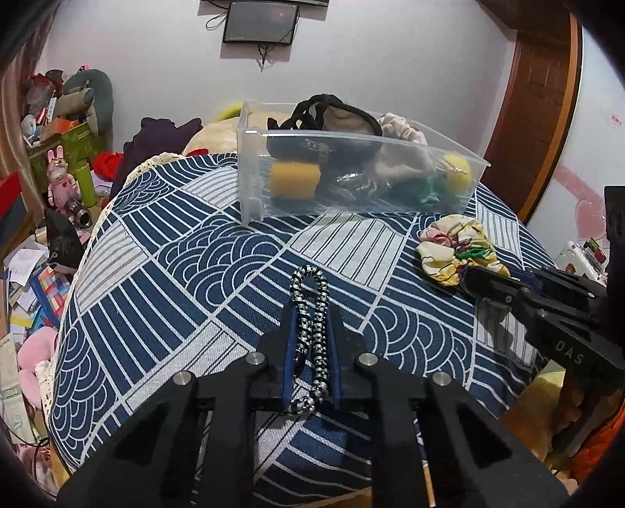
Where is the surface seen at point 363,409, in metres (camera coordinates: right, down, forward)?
(0.017, 0.051, 0.065)

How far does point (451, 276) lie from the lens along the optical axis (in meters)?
0.146

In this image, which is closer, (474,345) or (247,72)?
(474,345)

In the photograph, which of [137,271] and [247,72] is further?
[247,72]

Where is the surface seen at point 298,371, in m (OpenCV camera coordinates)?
(-0.007, 0.056, 0.104)

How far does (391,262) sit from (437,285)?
0.039m

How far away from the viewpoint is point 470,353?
113mm

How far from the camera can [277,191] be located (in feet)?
0.568

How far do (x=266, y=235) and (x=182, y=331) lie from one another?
0.092 meters

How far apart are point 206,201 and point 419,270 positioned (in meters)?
0.192

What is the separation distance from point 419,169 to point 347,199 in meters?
0.071

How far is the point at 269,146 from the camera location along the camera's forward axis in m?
0.144

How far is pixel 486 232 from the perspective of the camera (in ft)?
0.745

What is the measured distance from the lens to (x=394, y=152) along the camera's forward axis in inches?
6.63

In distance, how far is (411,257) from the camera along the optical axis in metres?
0.177

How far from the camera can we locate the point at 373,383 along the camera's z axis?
6.8 cm

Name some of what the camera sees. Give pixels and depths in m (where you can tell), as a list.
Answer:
- blue patterned cover (175, 274): 0.141 m
- wooden door (538, 97)
- clear plastic box (250, 176)
- yellow sponge (295, 180): 0.169 m
- yellow floral scrunchie (449, 250): 0.151 m

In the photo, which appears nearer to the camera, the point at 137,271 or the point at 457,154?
the point at 137,271
